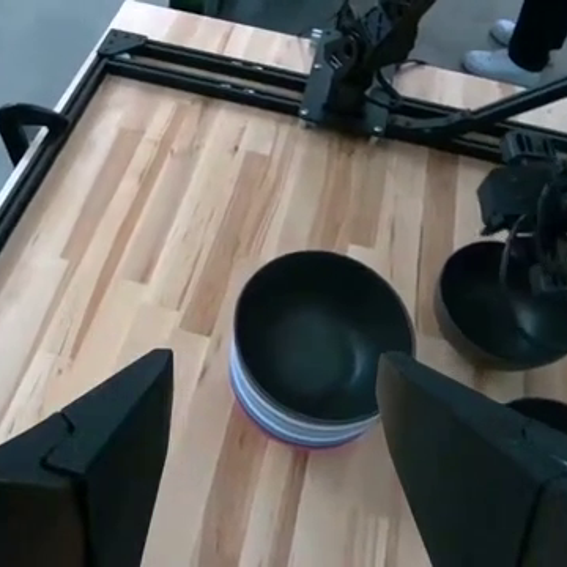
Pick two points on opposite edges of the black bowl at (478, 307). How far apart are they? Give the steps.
Physical span: about 14.9 cm
Opposite edges: (443, 268), (557, 359)
Span in pixels = sqrt((557 - 443)^2 + (359 - 268)^2) = 146 px
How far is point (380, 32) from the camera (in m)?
0.643
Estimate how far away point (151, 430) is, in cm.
8.9
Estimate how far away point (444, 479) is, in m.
0.078
